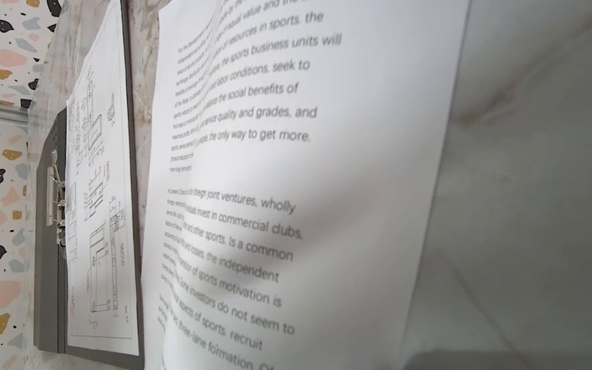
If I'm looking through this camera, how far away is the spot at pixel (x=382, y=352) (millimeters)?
around 102 millimeters
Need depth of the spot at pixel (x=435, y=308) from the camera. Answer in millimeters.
around 95 millimeters
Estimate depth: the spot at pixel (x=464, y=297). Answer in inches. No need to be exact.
around 4 inches
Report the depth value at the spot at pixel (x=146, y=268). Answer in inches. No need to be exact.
around 8 inches
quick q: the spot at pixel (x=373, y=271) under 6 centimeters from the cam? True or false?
false
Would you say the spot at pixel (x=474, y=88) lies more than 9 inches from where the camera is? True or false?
false
